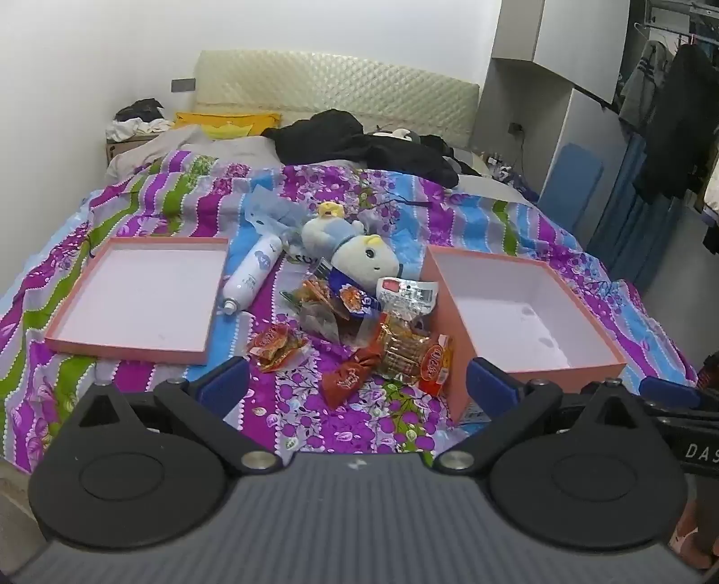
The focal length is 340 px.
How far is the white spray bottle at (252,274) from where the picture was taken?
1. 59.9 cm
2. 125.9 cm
1
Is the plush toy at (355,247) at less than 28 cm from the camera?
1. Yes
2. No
2
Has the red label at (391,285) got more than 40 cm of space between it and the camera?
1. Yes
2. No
1
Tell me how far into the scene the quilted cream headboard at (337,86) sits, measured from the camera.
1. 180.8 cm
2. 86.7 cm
1
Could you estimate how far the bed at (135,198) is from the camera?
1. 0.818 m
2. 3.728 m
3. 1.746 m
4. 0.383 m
1
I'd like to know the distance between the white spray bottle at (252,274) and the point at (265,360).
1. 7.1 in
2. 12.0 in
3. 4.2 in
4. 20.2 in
1
